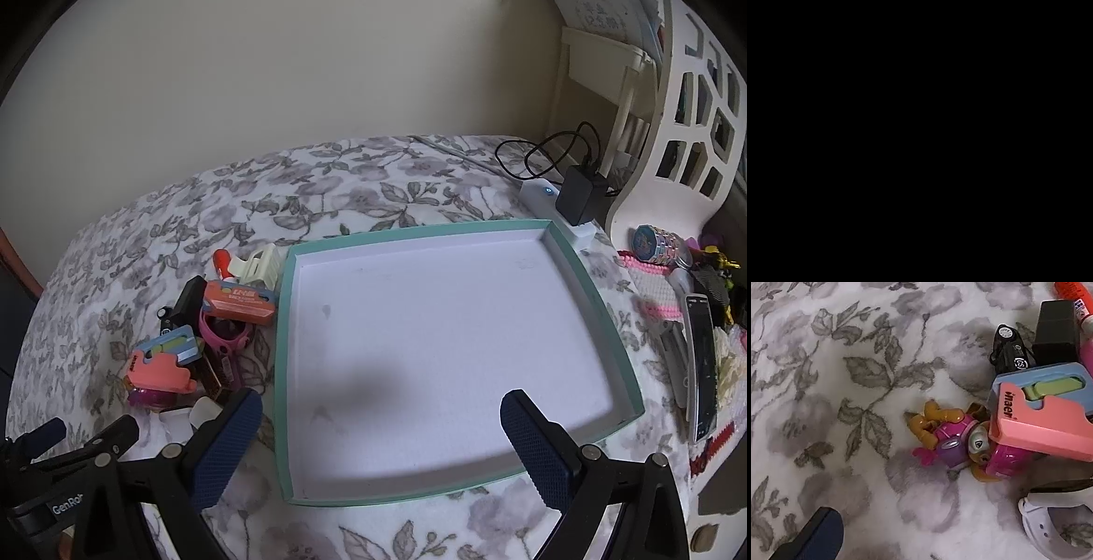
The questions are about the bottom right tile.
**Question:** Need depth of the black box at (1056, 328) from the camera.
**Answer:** around 19.2 cm

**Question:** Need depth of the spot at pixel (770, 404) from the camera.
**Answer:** around 27.8 cm

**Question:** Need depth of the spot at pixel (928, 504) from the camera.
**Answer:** around 20.4 cm

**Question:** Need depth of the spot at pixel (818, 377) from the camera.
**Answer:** around 27.5 cm

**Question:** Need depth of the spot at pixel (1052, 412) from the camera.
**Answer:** around 15.7 cm

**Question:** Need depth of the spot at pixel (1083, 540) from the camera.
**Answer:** around 16.8 cm

